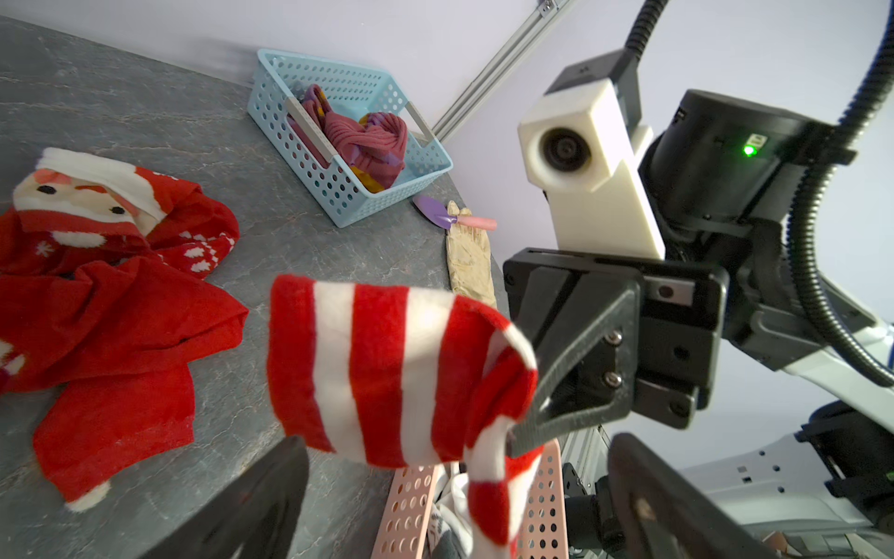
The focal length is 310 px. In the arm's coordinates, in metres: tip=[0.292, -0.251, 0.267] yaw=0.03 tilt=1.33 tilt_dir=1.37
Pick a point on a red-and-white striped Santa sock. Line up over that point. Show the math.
Red-and-white striped Santa sock: at (402, 371)
Going straight down, the gripper lands at: (451, 453)
Error right in the image ≈ -0.019 m
Error up in the image ≈ 0.019 m
Image right, in the arm's axes = (cos(yaw), sin(yaw)) = (cos(0.03), sin(0.03)) = (1.000, 0.030)
Image up, in the arm's axes = (-sin(yaw), cos(yaw)) = (-0.030, 1.000)
Move = error right · image right + error up · image up = -0.019 · (1.000, 0.030) + 0.019 · (-0.030, 1.000) = (-0.020, 0.018) m
New position = tip + move = (0.292, -0.251) + (-0.020, 0.018) = (0.272, -0.233) m
Length of the move = √((-0.020)² + 0.018²) = 0.027 m
Lined up already (within 0.02 m)? 0.027 ≥ 0.02, so no
